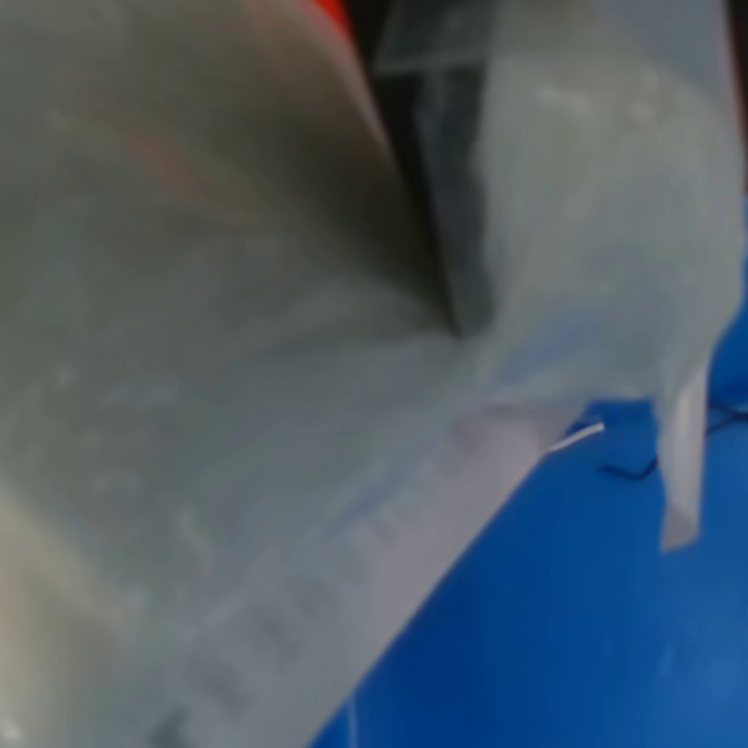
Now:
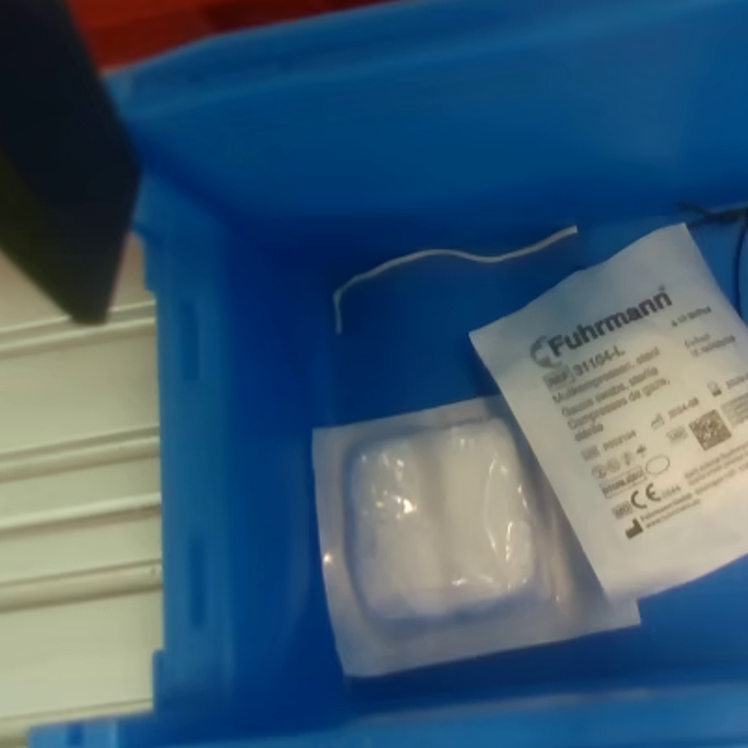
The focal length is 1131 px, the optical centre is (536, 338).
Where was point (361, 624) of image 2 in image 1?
out of view
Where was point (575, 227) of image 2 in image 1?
[602, 424]
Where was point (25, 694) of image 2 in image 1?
out of view
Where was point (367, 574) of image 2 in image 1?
out of view
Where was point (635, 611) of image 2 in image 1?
out of view
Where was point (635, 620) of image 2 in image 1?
out of view
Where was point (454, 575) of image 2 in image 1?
out of view
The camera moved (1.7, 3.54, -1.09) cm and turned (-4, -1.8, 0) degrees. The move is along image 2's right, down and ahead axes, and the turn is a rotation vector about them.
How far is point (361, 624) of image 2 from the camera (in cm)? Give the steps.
Same point in image 1: out of view, so can't triangulate
Estimated depth: about 31.4 cm
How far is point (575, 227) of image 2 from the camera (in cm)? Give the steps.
Same point in image 1: (602, 424)
Lens distortion: small
Without the rotation = (602, 424) rotated by (4, 1.8, 0) degrees = (638, 345)
Parallax in y = 345 - 227 = 118 px
Pixels from centre = 345 - 338 = 7 px
Depth = (focal length * move down - pixels from centre * move ahead) / parallax = (1131 * 3.54 - 7 * (-1.09)) / 118 = (4003.74 - (-7.63)) / 118 = 4011.37 / 118 = 34.0 cm
